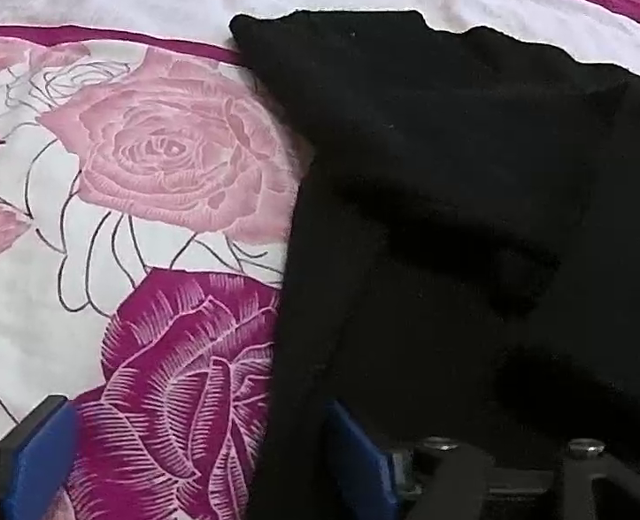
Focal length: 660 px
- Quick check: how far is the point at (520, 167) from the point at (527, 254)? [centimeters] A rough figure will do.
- 5 centimeters
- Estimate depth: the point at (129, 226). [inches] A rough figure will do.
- 8 inches
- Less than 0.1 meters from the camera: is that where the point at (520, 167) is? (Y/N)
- N
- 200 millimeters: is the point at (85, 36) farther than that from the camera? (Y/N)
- Y
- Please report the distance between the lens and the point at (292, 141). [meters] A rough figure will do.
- 0.27 meters
